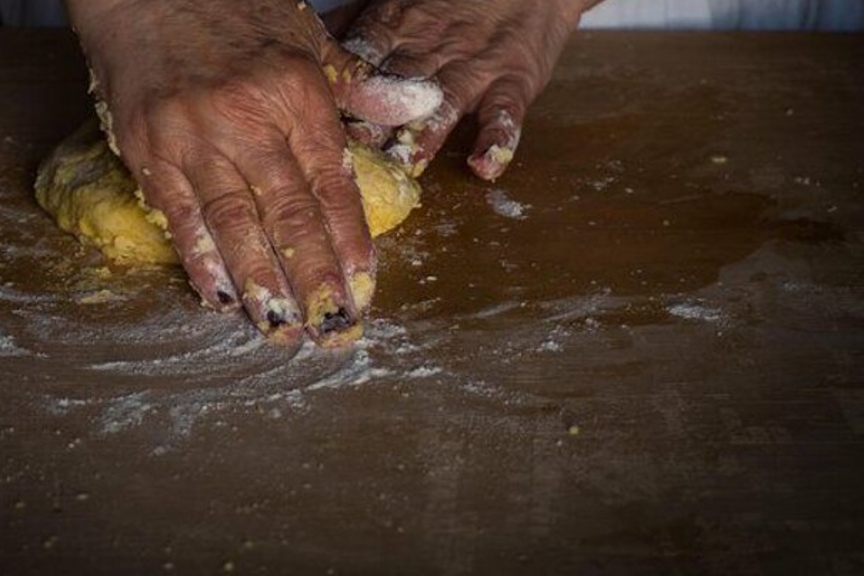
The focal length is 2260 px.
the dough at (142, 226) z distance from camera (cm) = 92.6
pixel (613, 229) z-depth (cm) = 95.3
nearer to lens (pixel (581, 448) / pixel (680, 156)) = pixel (581, 448)
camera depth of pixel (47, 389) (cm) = 83.6
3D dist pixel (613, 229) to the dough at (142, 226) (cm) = 19.9
